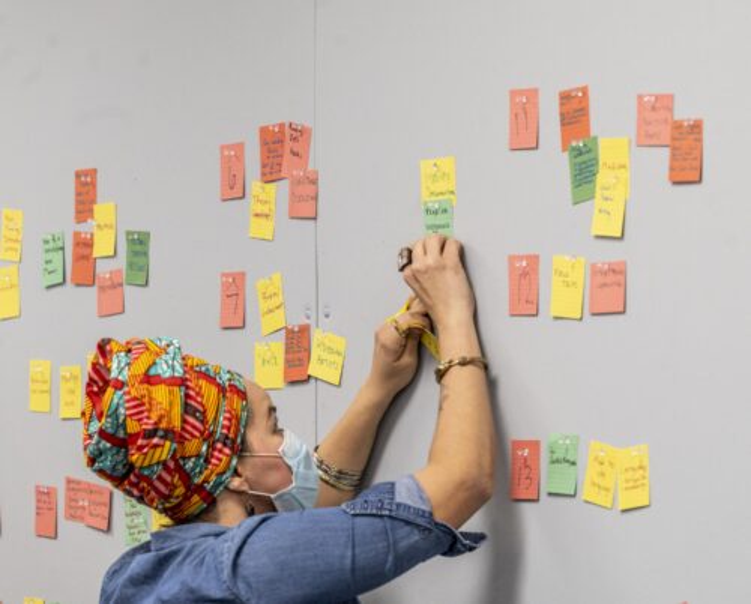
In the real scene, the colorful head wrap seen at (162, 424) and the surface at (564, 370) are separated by 0.56 meters, point to point.
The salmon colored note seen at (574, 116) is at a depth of 2.06 meters.
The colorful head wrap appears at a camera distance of 1.92 meters.
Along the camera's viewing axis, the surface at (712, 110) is 1.96 meters out.
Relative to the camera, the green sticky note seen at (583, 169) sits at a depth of 2.05 meters.
